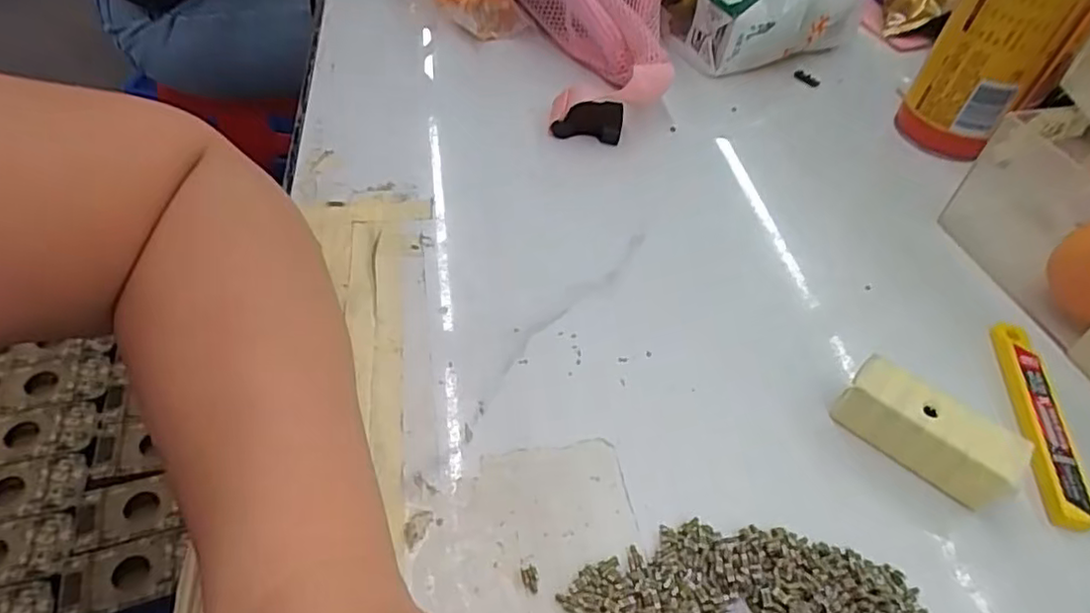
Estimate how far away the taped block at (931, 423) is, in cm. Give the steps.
Edges: (847, 385), (1020, 484)
Real span ≈ 8.1 cm
Span in pixels = √((1020 − 847)² + (484 − 385)²) = 199 px
Focal length ≈ 640 px
Depth = focal length × real span / span in pixels = 640 × 8.1 / 199 = 26.1 cm
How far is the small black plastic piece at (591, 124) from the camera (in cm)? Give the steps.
Edges: (550, 125), (621, 134)
Real span ≈ 4.4 cm
Span in pixels = √((621 − 550)² + (134 − 125)²) = 72 px
Depth = focal length × real span / span in pixels = 640 × 4.4 / 72 = 39.1 cm
